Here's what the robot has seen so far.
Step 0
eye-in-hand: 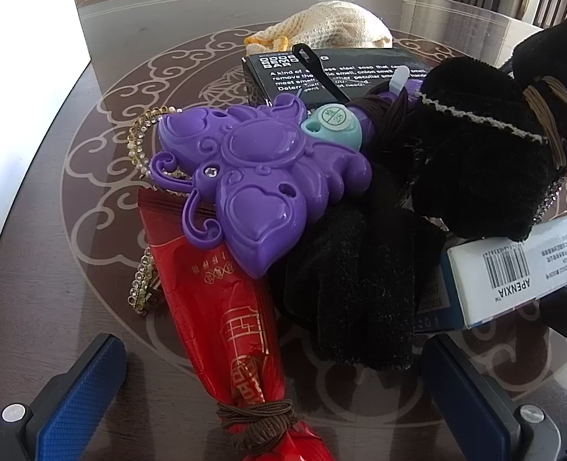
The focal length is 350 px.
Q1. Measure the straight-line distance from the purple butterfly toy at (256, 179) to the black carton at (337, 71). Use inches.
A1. 4.3 inches

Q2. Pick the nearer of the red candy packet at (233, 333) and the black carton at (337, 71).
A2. the red candy packet

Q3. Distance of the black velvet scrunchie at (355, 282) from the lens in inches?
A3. 3.3 inches

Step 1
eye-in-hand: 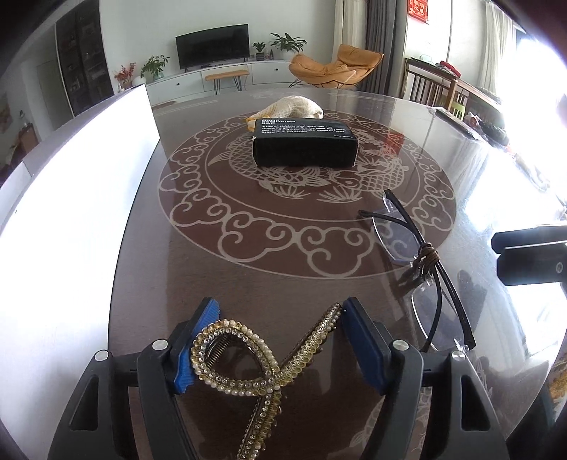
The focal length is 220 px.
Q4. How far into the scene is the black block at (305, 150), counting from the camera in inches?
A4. 7.7 inches

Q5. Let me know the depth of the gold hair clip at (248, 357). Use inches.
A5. 4.3 inches

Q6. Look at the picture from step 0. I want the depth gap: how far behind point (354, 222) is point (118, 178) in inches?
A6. 2.8 inches

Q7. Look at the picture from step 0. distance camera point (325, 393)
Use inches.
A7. 4.2 inches

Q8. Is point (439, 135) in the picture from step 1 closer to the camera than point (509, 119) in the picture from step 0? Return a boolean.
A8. false

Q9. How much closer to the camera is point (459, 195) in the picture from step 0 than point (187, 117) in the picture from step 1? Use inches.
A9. 10.0 inches

